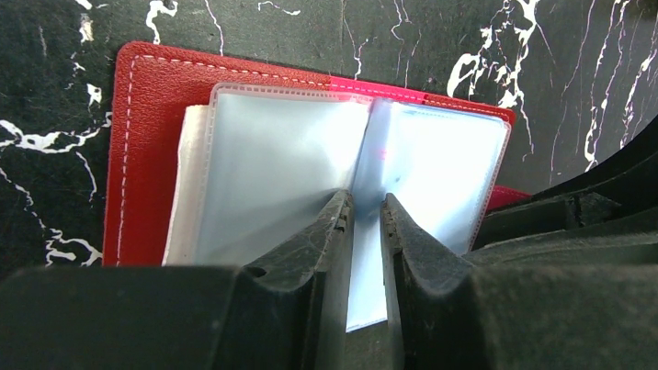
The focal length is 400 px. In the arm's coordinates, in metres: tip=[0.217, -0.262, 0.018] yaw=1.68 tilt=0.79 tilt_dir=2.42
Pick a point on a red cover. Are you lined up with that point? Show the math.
Red cover: pixel (144, 114)
Spot straight below the gripper: (364, 200)
Offset right in the image ≈ -0.066 m
Offset up in the image ≈ 0.043 m
Image right, in the arm's axes = (cos(yaw), sin(yaw)) = (cos(1.68), sin(1.68)) = (-0.109, 0.994)
Image up, in the arm's axes = (-sin(yaw), cos(yaw)) = (-0.994, -0.109)
Move = offset right * image right + offset up * image up = -0.066 * (-0.109, 0.994) + 0.043 * (-0.994, -0.109) = (-0.036, -0.070) m
New position = tip + move = (0.217, -0.262) + (-0.036, -0.070) = (0.181, -0.332) m
Length of the move = sqrt((-0.036)^2 + (-0.070)^2) = 0.079 m
Lined up (within 0.02 m)? 0.079 >= 0.02, so no
